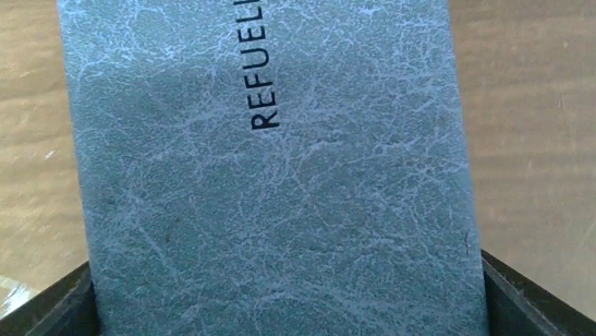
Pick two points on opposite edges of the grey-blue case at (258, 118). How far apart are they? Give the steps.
Actual span ≈ 6.3 cm
Endpoints: (75, 140), (458, 96)
Apparent span = sqrt((458 - 75)^2 + (140 - 96)^2) = 386 px
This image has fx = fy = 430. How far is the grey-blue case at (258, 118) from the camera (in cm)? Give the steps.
Distance from the camera = focal length * actual span / apparent span = 430 * 6.3 / 386 = 7.0 cm
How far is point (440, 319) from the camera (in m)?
0.068
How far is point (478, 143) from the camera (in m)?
0.108
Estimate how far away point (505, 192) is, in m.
0.107
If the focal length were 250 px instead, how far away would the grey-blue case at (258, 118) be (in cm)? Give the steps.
Distance from the camera = focal length * actual span / apparent span = 250 * 6.3 / 386 = 4.1 cm
